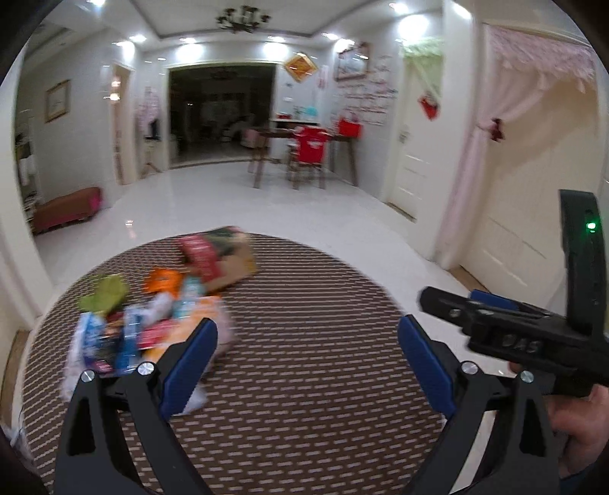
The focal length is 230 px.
If I drew a straight line from the surface at (262, 171) to the surface at (281, 94), how long would it be?
A: 91 centimeters
B: 172 centimeters
B: 172 centimeters
If I drew a straight line from the surface at (225, 153) to the surface at (278, 453), how long would it be?
A: 1068 centimeters
B: 255 centimeters
C: 522 centimeters
C: 522 centimeters
If I drew a straight line from the surface at (391, 234) to the surface at (476, 223), how long would it be?
A: 81 centimeters
B: 38 centimeters
C: 170 centimeters
A: 81 centimeters
Distance of the surface at (225, 153) from the lens?
A: 3190 centimeters
B: 449 centimeters
C: 1660 centimeters
D: 864 centimeters
B: 449 centimeters
